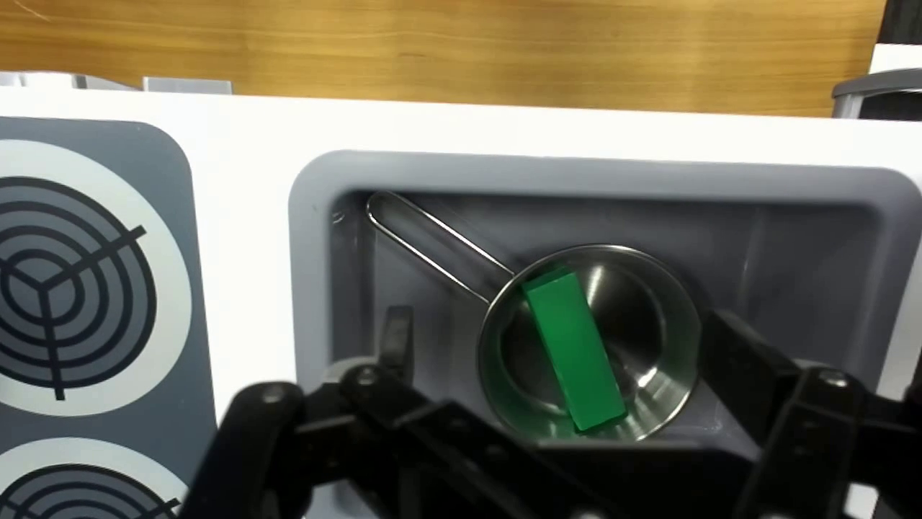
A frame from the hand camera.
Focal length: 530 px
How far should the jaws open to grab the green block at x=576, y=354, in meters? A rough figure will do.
Something like 0.03m.
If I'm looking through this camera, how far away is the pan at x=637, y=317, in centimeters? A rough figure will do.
I'd estimate 29cm.
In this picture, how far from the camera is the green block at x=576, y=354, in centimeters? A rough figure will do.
28cm or so.
